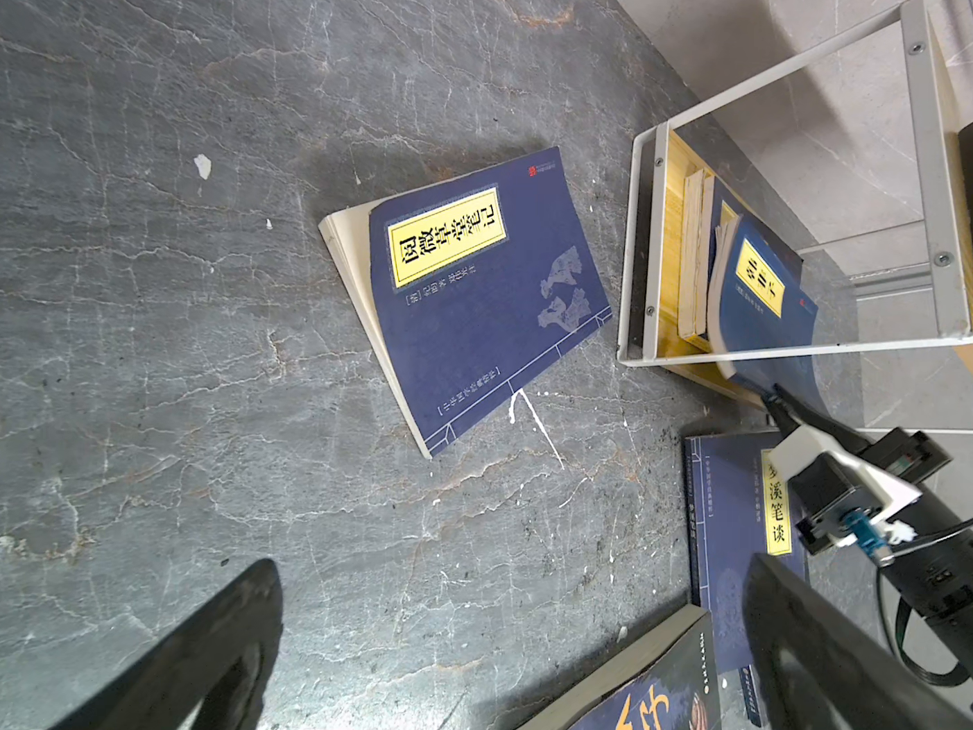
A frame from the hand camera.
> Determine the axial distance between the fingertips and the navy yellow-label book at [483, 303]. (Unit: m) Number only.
0.200
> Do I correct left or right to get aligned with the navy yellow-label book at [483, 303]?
left
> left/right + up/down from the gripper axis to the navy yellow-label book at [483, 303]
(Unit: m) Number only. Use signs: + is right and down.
[-0.016, 0.031]
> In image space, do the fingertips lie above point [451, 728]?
yes
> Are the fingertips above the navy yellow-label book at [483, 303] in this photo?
no
